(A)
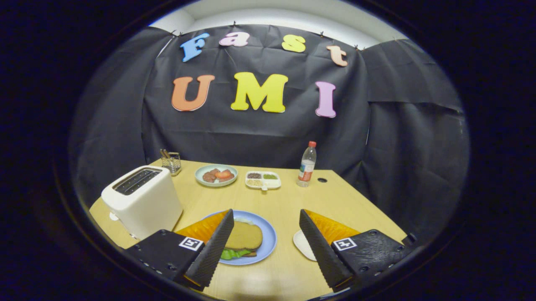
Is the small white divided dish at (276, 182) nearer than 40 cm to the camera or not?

Nope

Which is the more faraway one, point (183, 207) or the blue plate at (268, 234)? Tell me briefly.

The farther one is point (183, 207).

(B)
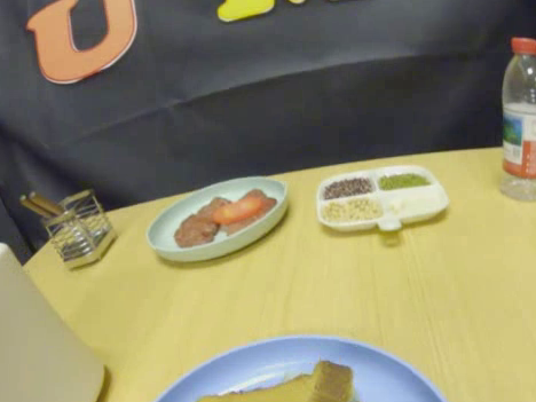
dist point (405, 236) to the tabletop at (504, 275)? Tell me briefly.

Close to 12.5 cm.

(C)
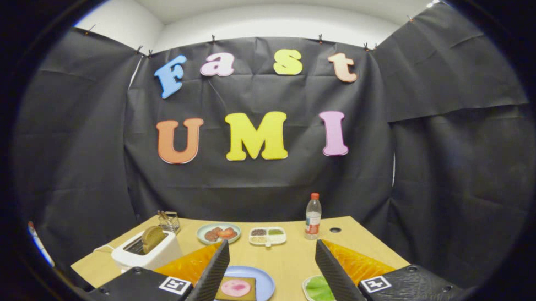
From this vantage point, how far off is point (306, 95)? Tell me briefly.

I'd say 107.1 cm.

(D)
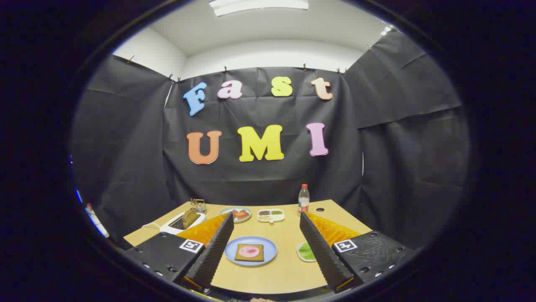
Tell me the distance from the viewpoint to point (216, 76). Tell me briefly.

About 108.8 cm from the camera.

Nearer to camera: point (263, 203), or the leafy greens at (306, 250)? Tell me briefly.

The closer one is the leafy greens at (306, 250).

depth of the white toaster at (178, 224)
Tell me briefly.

Around 32.9 cm.

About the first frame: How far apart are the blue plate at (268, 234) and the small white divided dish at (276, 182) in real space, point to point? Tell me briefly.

Around 33.4 cm.

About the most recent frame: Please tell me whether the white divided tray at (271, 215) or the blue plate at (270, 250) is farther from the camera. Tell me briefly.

The white divided tray sits farther back.

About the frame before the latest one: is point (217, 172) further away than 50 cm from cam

Yep

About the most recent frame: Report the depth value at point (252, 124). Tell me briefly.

Roughly 108.8 cm from the viewpoint.

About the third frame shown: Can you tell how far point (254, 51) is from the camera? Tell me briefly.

The camera is 108.5 cm from point (254, 51).

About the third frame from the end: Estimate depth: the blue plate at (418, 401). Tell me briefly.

Around 17.0 cm.

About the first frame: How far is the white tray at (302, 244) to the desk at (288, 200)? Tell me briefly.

Around 23.3 cm.

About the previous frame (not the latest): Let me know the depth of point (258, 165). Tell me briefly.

I'd estimate 103.9 cm.

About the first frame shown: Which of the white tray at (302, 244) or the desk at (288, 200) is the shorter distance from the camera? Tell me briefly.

Pretty sure it's the white tray.

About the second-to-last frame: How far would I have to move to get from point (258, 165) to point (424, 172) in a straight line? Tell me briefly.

About 99.3 cm apart.

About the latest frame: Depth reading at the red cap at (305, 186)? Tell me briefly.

Around 71.2 cm.

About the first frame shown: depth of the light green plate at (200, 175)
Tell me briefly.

Around 57.9 cm.

